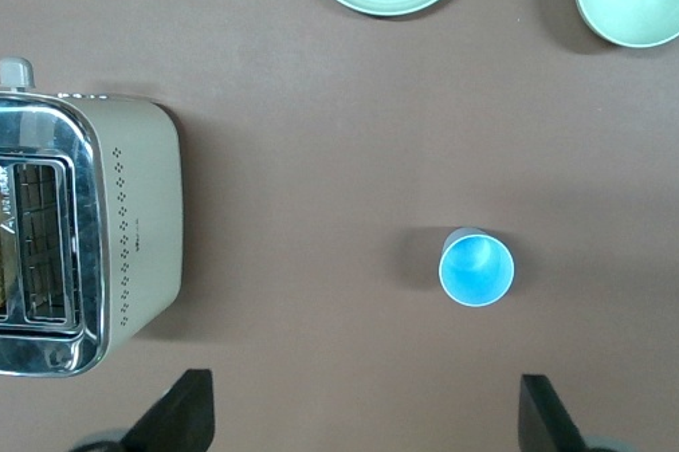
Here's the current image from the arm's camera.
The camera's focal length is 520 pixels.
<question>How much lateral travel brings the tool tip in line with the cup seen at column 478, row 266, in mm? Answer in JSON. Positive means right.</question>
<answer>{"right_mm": 100}</answer>
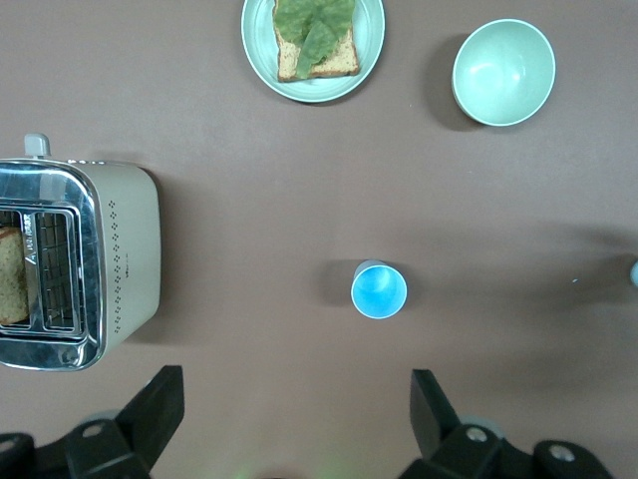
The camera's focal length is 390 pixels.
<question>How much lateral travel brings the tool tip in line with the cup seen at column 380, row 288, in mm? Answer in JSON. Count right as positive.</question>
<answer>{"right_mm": 100}</answer>
